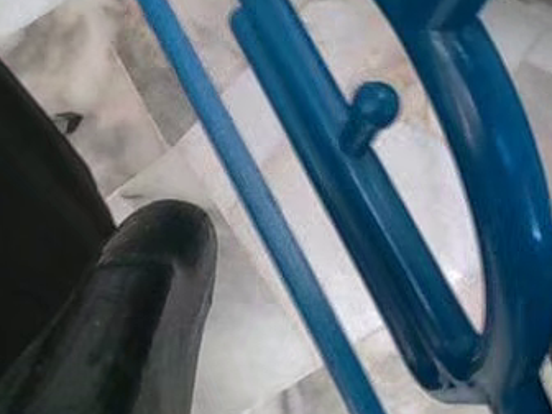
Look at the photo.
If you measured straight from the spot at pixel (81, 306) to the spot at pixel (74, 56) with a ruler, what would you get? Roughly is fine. The Euclidean distance from the spot at pixel (81, 306) to the spot at pixel (74, 56) measures 1.00 m.
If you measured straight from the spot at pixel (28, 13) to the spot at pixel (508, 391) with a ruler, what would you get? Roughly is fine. The Euclidean distance from the spot at pixel (28, 13) to the spot at pixel (508, 391) measures 1.08 m.
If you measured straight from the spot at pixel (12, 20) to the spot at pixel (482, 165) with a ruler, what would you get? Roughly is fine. The Euclidean distance from the spot at pixel (12, 20) to the spot at pixel (482, 165) measures 1.08 m.
